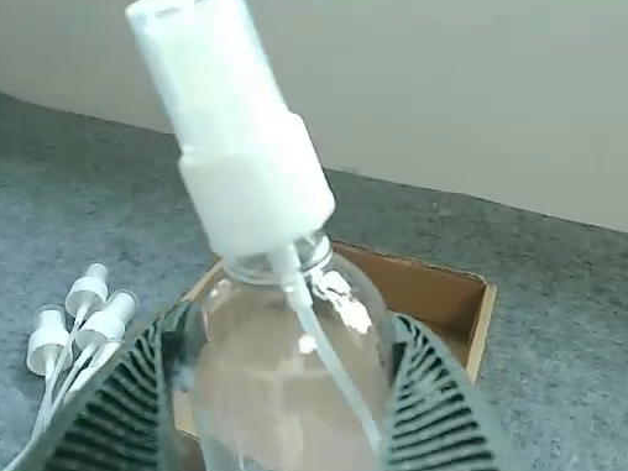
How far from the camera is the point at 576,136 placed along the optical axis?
41.2cm

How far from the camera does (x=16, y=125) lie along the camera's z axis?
582 millimetres

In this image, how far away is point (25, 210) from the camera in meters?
0.444

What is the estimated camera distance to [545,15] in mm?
380

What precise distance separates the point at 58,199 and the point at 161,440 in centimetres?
42.2

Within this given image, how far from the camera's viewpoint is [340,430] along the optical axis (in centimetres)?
10.6

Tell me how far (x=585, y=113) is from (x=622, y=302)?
0.446ft

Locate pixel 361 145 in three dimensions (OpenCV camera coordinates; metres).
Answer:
(0.042, -0.080, 0.489)

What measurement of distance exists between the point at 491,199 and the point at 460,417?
39.9 cm

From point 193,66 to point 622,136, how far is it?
40.6 centimetres

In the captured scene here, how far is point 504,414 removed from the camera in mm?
291

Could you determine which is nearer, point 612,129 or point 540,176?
point 612,129

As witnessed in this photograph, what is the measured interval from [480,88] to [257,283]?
0.373m

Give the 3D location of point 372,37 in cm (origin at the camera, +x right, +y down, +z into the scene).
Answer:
(4.7, -15.7, 43.7)

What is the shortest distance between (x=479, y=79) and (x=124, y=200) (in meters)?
0.298

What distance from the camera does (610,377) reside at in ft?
1.024

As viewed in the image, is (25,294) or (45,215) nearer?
(25,294)

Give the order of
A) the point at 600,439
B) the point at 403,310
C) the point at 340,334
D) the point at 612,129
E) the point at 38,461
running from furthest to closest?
the point at 612,129 → the point at 403,310 → the point at 600,439 → the point at 340,334 → the point at 38,461

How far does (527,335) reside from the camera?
33.8 centimetres

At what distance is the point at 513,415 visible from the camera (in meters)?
0.290

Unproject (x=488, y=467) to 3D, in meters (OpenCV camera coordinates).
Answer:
(0.024, 0.032, 0.080)

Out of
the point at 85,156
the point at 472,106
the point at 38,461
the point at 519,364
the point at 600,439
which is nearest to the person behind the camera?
the point at 38,461

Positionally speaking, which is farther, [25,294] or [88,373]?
[25,294]
